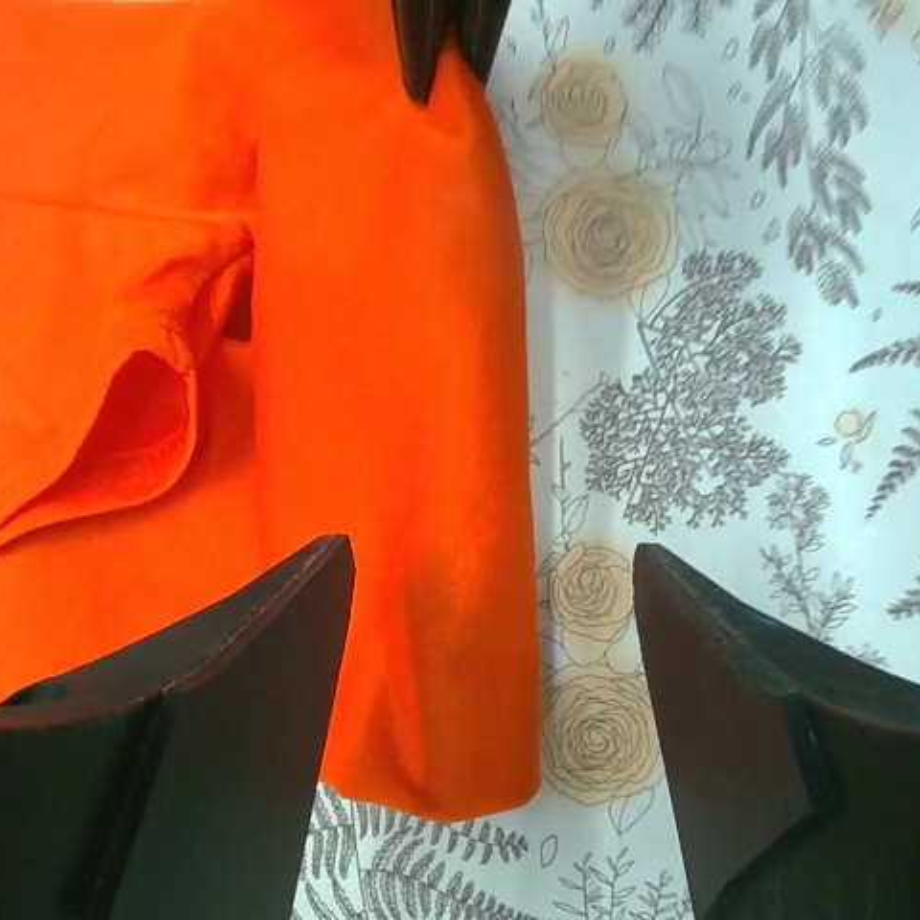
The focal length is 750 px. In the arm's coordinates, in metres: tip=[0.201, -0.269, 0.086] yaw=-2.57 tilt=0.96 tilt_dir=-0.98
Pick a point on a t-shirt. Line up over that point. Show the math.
T-shirt: at (138, 181)
Spot straight below the gripper: (494, 554)
Error right in the picture ≈ -0.105 m
Error up in the picture ≈ 0.105 m
Picture right, in the arm's axes = (cos(yaw), sin(yaw)) = (cos(-2.57), sin(-2.57)) = (-0.841, -0.541)
Picture up, in the arm's axes = (-sin(yaw), cos(yaw)) = (0.541, -0.841)
Move = error right × picture right + error up × picture up = -0.105 × (-0.841, -0.541) + 0.105 × (0.541, -0.841) = (0.145, -0.031) m
Target = tip + move = (0.201, -0.269) + (0.145, -0.031) = (0.346, -0.300) m
Length of the move = √(0.145² + (-0.031)²) = 0.148 m
Lined up before moving (within 0.02 m)? 0.148 ≥ 0.02, so no
